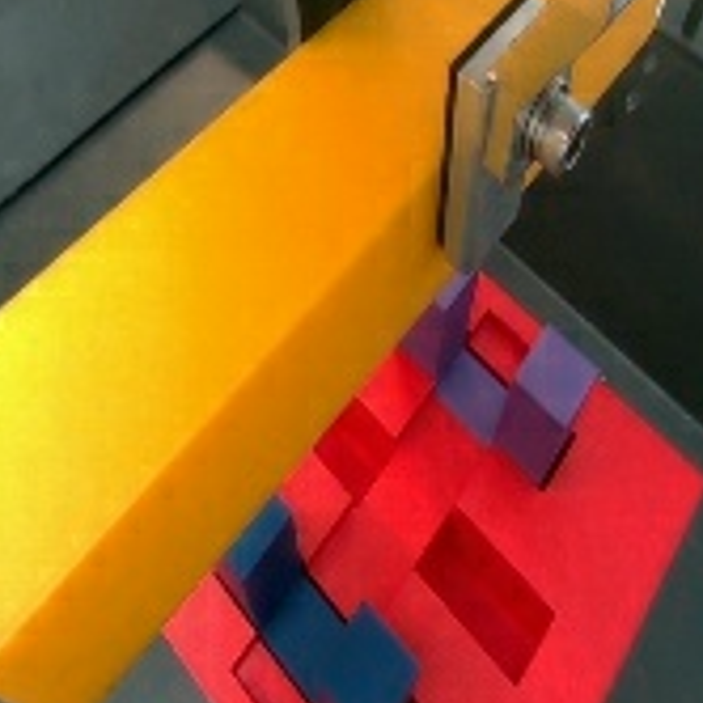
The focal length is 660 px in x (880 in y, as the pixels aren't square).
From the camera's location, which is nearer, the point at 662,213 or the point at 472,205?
the point at 472,205

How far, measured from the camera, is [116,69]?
1.677 feet

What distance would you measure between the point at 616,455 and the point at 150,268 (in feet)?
1.001

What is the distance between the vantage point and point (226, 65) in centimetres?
53.7

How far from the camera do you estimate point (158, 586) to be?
11.0cm

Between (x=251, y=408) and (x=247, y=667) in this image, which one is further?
(x=247, y=667)

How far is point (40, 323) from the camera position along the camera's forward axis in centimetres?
10.3

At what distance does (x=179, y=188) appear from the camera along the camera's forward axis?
11.6 centimetres

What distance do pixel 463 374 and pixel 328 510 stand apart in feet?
0.324

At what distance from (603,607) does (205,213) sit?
0.917 ft

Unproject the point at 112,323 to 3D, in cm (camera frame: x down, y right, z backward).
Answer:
(-0.3, -3.7, -10.4)

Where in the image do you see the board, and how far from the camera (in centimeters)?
[620,539], 33.6 centimeters

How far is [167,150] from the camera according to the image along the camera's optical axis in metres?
0.503

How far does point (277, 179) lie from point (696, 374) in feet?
1.199

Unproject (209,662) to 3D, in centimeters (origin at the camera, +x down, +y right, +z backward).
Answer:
(10.8, -6.6, -31.4)

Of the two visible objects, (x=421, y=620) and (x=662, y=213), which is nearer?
(x=421, y=620)

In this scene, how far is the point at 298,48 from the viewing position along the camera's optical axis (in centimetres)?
13.8

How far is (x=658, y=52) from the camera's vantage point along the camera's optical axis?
32.5 centimetres
